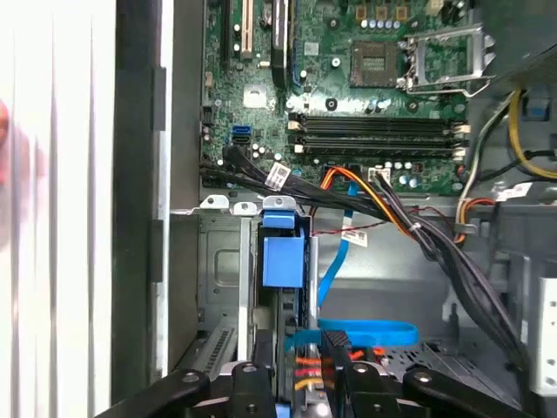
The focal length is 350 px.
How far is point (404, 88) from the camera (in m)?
0.318
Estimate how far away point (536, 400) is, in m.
0.196
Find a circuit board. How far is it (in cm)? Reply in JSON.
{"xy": [345, 58], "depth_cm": 32.0}
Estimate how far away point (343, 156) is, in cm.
31.5
